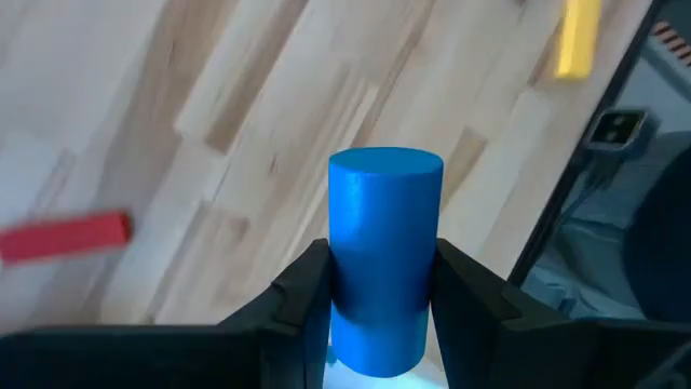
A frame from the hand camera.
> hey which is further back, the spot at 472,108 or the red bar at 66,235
the spot at 472,108
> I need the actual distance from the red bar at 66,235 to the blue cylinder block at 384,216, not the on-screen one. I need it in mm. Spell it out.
two hundred sixty-one millimetres
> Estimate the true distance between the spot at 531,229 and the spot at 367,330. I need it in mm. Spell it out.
three hundred forty-five millimetres
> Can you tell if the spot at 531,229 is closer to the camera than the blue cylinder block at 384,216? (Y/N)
N
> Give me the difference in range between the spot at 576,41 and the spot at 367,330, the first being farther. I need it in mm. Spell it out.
two hundred forty-five millimetres
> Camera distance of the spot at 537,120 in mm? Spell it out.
three hundred sixty millimetres
